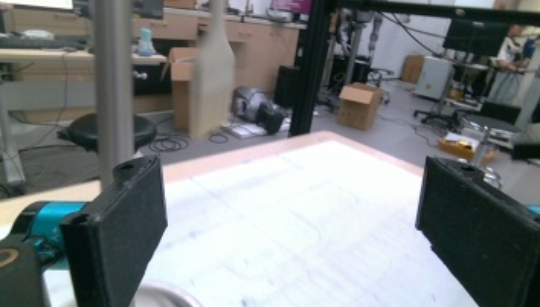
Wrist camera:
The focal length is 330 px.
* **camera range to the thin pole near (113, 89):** 7 inches
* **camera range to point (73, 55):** 54 inches
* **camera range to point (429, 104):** 170 inches
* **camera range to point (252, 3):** 131 inches
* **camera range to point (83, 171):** 68 inches
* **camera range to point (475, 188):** 3 inches
